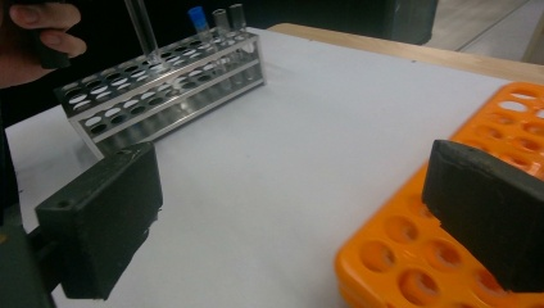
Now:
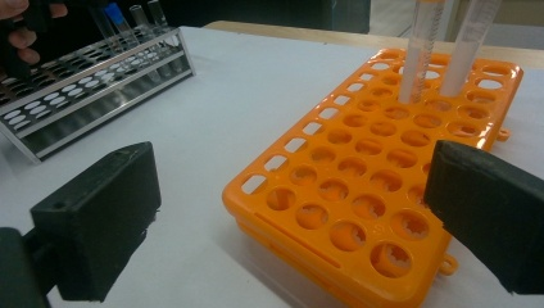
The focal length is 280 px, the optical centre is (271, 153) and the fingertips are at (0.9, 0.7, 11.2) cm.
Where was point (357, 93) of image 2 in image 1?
[492, 141]
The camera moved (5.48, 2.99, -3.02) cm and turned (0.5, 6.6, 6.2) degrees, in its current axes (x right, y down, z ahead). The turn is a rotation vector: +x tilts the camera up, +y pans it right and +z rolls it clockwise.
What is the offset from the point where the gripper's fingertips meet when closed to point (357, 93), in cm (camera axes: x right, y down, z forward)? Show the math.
In image 1: (492, 141)
Lens distortion: small
Without the rotation = (492, 141) rotated by (-0.5, -6.6, -6.2) degrees = (442, 124)
Shift in x = 442 − 357 = 85 px
Pixels from centre = 442 − 271 = 171 px
Depth = (focal length × move right − pixels from centre × move ahead) ÷ shift = (280 × 5.48 − 171 × (-3.02)) ÷ 85 = (1534.4 − (-516.42)) ÷ 85 = 2050.82 ÷ 85 = 24.1 cm
Right of the camera = (x − centre x) × depth ÷ focal length = (357 − 271) × 24.1 ÷ 280 = 7.4 cm
Down from the camera = (y − centre y) × depth ÷ focal length = (93 − 153) × 24.1 ÷ 280 = -5.2 cm
From the fingertips = (right, down, depth) − fingertips = (7.4, -5.2, 24.1) − (0.9, 0.7, 11.2) = (6.5, -5.9, 12.9) cm
If I closed now, would that point be between the fingertips? no
